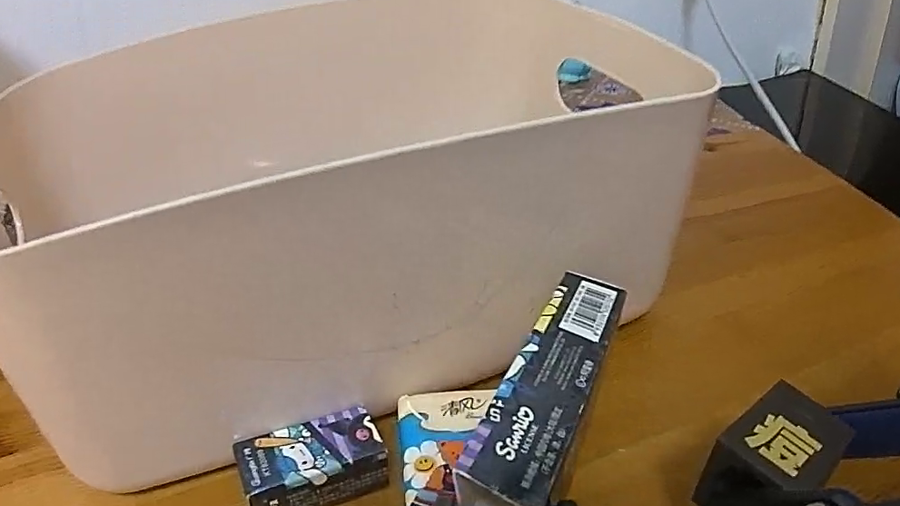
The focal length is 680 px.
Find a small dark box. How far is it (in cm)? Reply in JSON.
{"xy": [311, 464], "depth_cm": 21.7}
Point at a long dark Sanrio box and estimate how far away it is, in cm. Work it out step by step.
Position in the image: (543, 397)
Edge pixels: (491, 403), (578, 430)
Span in pixels = √((578 - 491)² + (430 - 403)²) = 91 px
Real span ≈ 2.2 cm
Distance from the camera = focal length · real span / span in pixels = 680 · 2.2 / 91 = 16.4 cm
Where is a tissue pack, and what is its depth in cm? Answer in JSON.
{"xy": [435, 461], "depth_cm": 22.0}
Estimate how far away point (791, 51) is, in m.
0.762
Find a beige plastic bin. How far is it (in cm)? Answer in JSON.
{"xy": [324, 233], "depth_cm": 18.1}
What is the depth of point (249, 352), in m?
0.197
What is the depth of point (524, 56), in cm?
36.8
